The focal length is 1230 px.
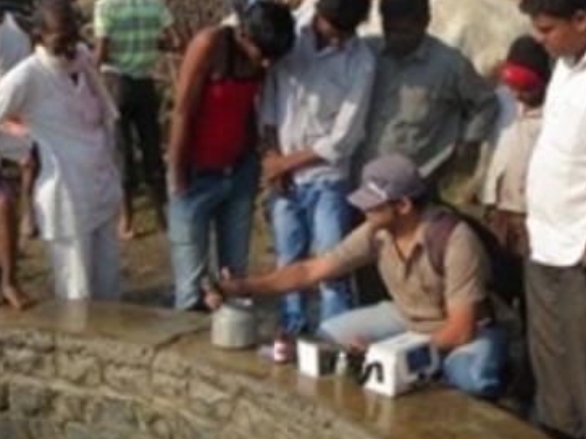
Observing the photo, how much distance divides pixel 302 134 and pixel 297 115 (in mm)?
80

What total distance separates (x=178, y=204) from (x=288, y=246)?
0.49m

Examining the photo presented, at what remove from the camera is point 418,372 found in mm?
4031

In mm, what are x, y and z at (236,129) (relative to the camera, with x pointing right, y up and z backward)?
(-231, 368, -5091)

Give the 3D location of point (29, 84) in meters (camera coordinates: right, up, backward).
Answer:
(-1.02, 0.52, -4.85)

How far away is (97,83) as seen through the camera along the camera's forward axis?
5.18m

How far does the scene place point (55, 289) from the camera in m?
5.25

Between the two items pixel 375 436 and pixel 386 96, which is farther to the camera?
pixel 386 96

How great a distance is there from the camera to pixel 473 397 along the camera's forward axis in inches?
157

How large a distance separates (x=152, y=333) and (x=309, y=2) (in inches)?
69.1

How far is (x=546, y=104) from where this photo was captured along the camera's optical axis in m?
3.90

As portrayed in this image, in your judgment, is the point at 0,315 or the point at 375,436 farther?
the point at 0,315

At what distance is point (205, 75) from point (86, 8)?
9.58 metres

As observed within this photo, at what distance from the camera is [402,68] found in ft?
15.8

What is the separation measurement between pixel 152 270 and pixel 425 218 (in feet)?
12.5

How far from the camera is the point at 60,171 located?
4950 mm

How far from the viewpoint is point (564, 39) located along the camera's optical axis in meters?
3.69

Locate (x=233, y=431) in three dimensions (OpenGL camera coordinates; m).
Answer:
(-0.21, -0.76, -4.42)

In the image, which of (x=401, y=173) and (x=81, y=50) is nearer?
(x=401, y=173)

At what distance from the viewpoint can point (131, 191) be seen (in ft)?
28.8

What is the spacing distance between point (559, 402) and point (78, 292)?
6.97 ft
